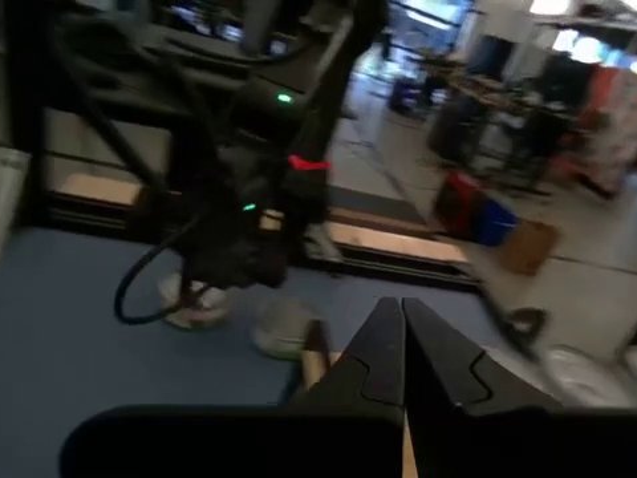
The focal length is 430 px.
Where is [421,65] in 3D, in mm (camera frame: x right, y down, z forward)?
(1146, -1922, 4736)

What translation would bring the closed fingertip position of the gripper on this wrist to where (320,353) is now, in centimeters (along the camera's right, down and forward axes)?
(-1.8, 6.2, 19.8)

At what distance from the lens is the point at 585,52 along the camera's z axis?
172.87 inches

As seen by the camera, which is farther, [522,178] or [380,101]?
[380,101]

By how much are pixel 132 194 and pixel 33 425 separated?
42.7 cm

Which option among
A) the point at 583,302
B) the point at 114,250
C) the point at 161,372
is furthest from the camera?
the point at 583,302

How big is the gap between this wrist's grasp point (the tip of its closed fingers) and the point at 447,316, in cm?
62.3

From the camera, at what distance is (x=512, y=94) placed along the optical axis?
4.29 meters

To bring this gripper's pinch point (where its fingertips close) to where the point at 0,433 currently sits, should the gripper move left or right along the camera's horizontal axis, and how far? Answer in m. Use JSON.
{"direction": "left", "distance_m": 0.277}

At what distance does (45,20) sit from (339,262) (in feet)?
1.57

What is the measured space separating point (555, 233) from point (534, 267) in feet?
0.88

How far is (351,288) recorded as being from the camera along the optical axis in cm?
68.3

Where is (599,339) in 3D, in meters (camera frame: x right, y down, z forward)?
(1.628, 0.583, 2.371)

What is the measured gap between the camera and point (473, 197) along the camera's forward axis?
9.643 ft

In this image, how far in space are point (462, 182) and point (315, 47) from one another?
2834 millimetres

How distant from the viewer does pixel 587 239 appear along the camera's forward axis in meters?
3.85

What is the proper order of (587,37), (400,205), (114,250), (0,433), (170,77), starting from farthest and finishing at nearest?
(587,37) → (400,205) → (170,77) → (114,250) → (0,433)

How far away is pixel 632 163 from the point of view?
14.711 ft

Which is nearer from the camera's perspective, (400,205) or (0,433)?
(0,433)

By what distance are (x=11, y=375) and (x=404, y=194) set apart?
324.0 cm

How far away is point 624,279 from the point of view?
3.26 m

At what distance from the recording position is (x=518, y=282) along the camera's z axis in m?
2.72

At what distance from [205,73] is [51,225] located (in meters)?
0.59

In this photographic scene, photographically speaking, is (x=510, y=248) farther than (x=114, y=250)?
Yes

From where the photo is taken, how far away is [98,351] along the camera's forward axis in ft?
1.52

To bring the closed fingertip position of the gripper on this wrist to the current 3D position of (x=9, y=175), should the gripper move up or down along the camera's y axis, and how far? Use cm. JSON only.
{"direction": "up", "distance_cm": 9.5}

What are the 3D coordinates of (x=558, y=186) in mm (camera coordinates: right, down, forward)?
(2887, -632, 4990)
